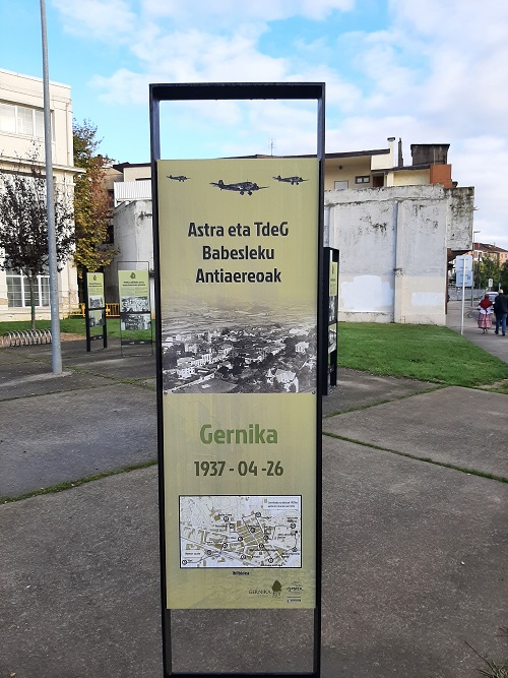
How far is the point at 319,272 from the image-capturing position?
7.42 feet

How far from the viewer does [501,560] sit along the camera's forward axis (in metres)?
3.72

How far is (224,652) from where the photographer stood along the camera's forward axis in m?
2.80

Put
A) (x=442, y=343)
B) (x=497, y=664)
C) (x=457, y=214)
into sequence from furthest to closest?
(x=457, y=214) > (x=442, y=343) > (x=497, y=664)

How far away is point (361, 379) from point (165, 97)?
8.94m

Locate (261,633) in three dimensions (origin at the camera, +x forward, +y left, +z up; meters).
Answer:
(2.96, -0.04, -1.62)

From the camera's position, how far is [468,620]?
307 cm

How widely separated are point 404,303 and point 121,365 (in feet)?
59.9

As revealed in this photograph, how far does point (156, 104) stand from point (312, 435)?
1562mm

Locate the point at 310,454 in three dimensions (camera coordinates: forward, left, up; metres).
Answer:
(2.39, -0.25, -0.52)

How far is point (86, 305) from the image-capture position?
1456 centimetres

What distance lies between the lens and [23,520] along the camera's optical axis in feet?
14.2

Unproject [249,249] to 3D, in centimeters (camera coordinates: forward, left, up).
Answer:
(226, 2, 38)

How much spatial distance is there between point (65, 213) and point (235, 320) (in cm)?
1867

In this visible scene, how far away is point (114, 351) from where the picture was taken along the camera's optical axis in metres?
15.2

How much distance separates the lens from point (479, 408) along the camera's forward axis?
838 cm

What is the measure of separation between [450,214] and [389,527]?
25876mm

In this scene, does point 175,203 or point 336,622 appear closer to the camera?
point 175,203

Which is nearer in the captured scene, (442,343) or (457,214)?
(442,343)

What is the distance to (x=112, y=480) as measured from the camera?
5.22 m

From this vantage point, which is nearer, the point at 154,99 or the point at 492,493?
the point at 154,99

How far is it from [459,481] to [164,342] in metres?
4.03

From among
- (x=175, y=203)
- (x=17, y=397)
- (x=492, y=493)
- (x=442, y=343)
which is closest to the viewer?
(x=175, y=203)
